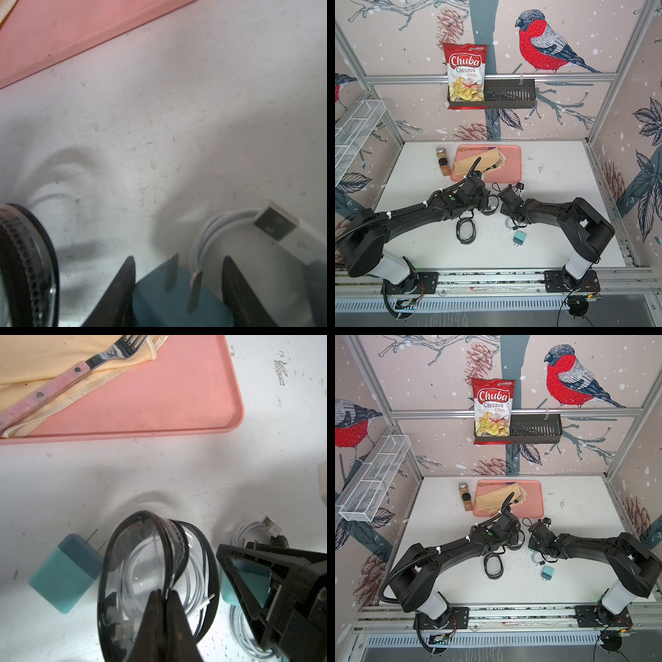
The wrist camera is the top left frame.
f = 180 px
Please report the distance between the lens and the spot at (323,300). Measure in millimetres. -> 68 mm
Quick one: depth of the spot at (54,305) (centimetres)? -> 8.6 cm
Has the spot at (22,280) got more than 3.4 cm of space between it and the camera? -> yep
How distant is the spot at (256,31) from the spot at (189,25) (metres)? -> 0.038 m
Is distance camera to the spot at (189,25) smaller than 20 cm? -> yep
